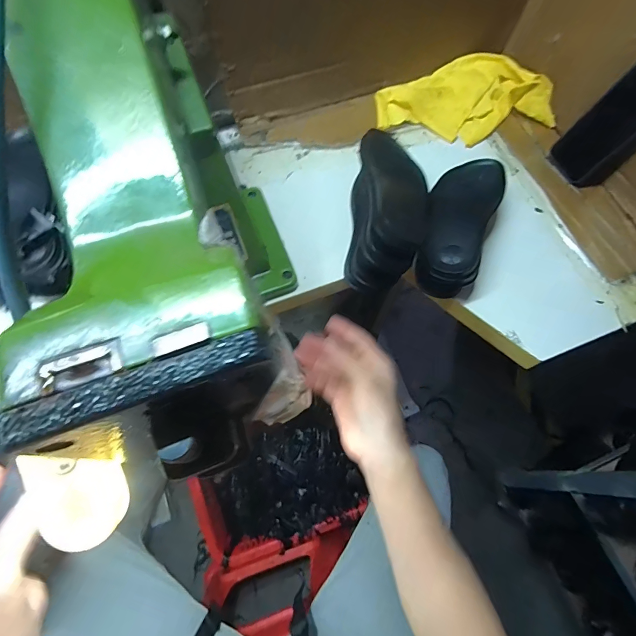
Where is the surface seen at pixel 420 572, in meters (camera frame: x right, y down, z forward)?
(0.088, 0.219, 0.315)

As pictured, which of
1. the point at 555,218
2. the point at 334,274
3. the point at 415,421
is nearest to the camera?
the point at 334,274

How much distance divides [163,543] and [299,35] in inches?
53.15

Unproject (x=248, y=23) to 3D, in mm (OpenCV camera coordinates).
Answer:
(-99, -420, 522)

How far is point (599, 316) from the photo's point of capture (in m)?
0.51

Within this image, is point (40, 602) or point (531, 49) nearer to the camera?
point (40, 602)

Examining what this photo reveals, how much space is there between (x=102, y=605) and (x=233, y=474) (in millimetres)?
467

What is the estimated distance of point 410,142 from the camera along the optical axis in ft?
2.06

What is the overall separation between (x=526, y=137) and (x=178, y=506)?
51.81 inches

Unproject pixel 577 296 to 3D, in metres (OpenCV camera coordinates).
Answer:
(0.372, -0.031, 0.524)

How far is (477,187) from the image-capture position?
51.5 centimetres

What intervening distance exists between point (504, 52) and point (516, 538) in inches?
48.25

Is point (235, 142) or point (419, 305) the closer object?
point (235, 142)

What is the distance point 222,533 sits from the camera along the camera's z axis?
3.205 feet

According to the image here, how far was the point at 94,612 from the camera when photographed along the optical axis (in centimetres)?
50.5

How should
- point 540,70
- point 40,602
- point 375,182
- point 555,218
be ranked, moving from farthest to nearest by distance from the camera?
point 540,70, point 555,218, point 375,182, point 40,602

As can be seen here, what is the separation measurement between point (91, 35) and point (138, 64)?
2.4 centimetres

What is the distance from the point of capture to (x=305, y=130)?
634 mm

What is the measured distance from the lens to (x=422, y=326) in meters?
1.26

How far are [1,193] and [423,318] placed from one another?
48.14 inches

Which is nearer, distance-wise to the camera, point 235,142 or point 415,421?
point 235,142

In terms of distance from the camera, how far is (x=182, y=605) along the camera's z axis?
505mm

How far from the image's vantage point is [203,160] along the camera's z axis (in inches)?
14.79
